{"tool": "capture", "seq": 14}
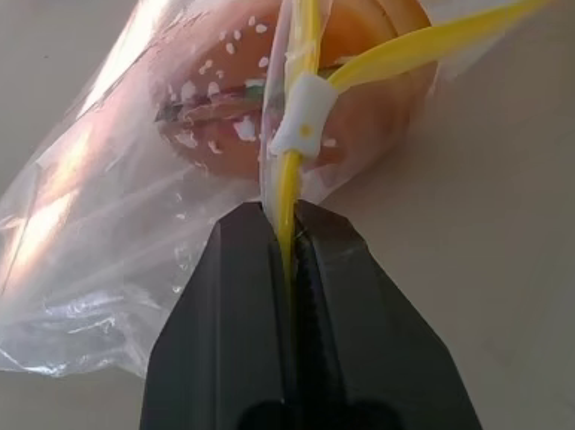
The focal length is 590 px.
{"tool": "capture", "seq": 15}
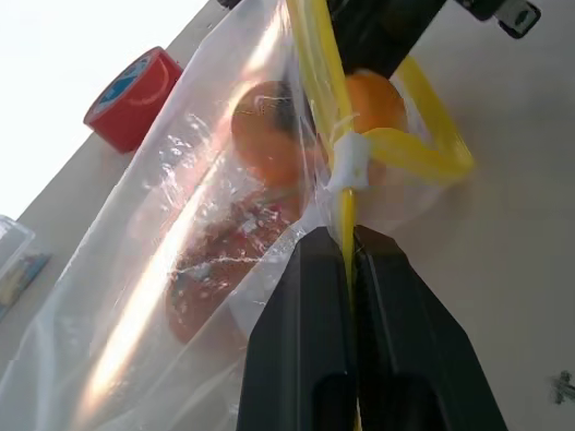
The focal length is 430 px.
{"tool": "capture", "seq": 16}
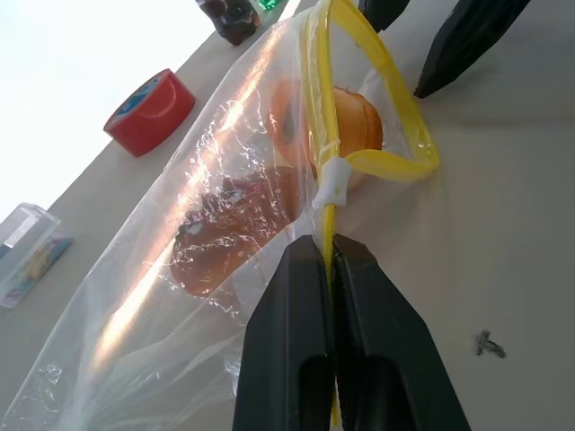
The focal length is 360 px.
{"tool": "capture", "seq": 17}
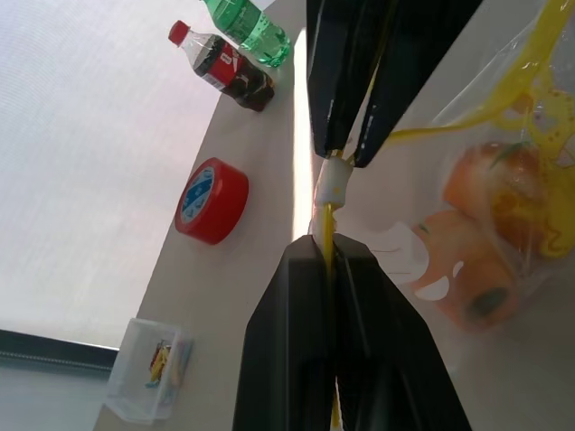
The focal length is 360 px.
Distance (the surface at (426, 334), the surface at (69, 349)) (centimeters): 86.6
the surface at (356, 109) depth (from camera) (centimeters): 8.1
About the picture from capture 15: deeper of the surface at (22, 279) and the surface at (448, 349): surface at (22, 279)
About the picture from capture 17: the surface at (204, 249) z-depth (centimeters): 50.2
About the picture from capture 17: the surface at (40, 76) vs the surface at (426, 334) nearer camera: surface at (426, 334)
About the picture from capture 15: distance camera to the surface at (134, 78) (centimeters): 43.5
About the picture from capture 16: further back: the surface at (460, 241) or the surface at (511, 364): surface at (460, 241)
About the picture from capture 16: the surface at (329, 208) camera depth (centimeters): 8.9
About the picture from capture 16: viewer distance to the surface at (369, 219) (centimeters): 16.7
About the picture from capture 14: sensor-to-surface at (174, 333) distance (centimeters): 6.9
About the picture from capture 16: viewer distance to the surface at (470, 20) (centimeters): 16.0
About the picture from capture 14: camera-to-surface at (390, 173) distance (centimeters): 16.2
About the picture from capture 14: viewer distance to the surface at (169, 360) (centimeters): 6.6
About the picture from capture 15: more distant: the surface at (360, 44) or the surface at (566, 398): surface at (360, 44)
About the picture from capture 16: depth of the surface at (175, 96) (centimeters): 43.5
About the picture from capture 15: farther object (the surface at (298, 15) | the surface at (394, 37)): surface at (394, 37)
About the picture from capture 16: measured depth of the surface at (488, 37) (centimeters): 16.5
